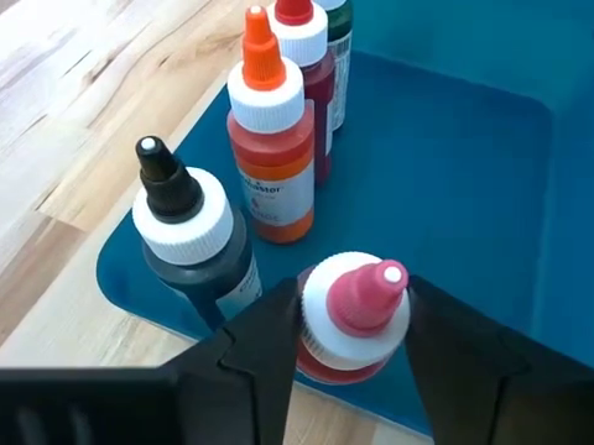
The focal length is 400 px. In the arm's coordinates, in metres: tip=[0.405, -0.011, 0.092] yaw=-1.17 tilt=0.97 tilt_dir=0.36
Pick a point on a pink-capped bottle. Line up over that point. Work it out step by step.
Pink-capped bottle: pixel (344, 324)
Going straight down, the gripper lands at: (354, 296)
Gap right in the picture ~ -0.004 m
Gap up in the picture ~ -0.012 m
Picture right, in the arm's axes = (cos(yaw), sin(yaw)) = (cos(-1.17), sin(-1.17)) = (0.390, -0.921)
Picture up, in the arm's axes = (-sin(yaw), cos(yaw)) = (0.921, 0.390)
Move = gap right * picture right + gap up * picture up = -0.004 * (0.390, -0.921) + (-0.012) * (0.921, 0.390) = (-0.013, -0.001) m
Target = tip + move = (0.405, -0.011) + (-0.013, -0.001) = (0.392, -0.012) m
Length of the move = sqrt((-0.013)**2 + (-0.001)**2) = 0.013 m
Lined up before the move (within 0.02 m)? 0.013 < 0.02, so yes
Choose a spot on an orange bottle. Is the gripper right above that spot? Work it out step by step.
Orange bottle: pixel (275, 147)
Going straight down, the gripper lands at: (354, 296)
Gap right in the picture ~ -0.025 m
Gap up in the picture ~ 0.064 m
Picture right, in the arm's axes = (cos(yaw), sin(yaw)) = (cos(-1.17), sin(-1.17)) = (0.390, -0.921)
Picture up, in the arm's axes = (-sin(yaw), cos(yaw)) = (0.921, 0.390)
Move = gap right * picture right + gap up * picture up = -0.025 * (0.390, -0.921) + 0.064 * (0.921, 0.390) = (0.049, 0.048) m
Target = tip + move = (0.405, -0.011) + (0.049, 0.048) = (0.454, 0.037) m
Length of the move = sqrt(0.049**2 + 0.048**2) = 0.069 m
Lined up (within 0.02 m)? 0.069 >= 0.02, so no
